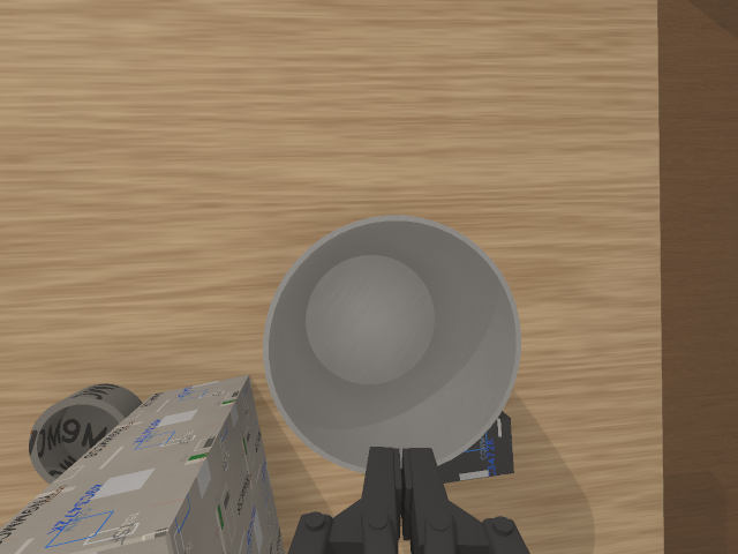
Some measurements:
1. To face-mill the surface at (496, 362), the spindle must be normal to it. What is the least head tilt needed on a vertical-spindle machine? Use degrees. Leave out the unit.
86
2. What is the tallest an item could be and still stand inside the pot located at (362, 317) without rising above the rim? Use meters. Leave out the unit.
0.081
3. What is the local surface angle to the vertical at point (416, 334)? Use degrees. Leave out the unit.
90
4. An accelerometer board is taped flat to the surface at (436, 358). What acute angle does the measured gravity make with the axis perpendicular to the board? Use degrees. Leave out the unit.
73
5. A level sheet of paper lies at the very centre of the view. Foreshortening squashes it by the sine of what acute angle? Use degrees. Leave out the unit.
82
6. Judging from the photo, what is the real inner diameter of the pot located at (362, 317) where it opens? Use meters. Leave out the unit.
0.105
